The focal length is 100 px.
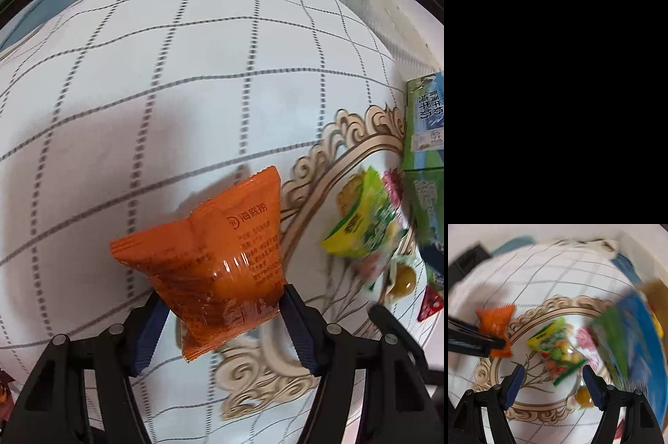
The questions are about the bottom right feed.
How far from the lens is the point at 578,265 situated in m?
0.192

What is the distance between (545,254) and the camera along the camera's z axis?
0.196 meters

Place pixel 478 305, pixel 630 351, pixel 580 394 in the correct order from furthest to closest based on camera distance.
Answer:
pixel 478 305
pixel 580 394
pixel 630 351

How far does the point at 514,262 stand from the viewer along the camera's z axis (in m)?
0.184

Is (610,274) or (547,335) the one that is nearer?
(547,335)

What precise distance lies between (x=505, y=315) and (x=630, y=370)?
0.190 metres

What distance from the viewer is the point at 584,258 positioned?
205 millimetres

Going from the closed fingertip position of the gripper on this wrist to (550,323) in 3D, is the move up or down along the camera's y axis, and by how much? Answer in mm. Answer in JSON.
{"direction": "up", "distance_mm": 57}

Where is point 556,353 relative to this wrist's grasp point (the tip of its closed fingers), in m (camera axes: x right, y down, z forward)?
(0.002, -0.016, 0.011)

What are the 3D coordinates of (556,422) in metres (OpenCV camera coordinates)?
(0.000, 0.143, 0.124)

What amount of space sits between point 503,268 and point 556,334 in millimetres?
193

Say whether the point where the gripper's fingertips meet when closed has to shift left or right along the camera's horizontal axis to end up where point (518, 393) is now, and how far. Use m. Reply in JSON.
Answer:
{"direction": "left", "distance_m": 0.056}

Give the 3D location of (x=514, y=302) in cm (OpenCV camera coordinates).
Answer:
(-7.2, -5.4, 16.1)

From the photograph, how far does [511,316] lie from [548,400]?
0.471 feet

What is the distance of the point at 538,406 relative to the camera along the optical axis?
132mm

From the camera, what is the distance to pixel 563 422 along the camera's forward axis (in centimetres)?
12.5

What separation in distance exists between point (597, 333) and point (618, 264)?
0.247 metres

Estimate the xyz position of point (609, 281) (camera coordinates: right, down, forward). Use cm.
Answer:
(11.6, -11.8, 19.2)

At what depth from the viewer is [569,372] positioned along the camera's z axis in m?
0.136

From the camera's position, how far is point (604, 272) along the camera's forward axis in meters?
0.199

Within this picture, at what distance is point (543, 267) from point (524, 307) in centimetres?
10.0

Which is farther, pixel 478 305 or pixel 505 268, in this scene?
pixel 505 268

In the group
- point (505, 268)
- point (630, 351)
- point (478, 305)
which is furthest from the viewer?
point (505, 268)

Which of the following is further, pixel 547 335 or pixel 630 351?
pixel 547 335

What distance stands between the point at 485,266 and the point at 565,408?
358 mm

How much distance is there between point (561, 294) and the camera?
16.7 centimetres

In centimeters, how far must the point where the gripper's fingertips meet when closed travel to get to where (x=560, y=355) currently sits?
1.9
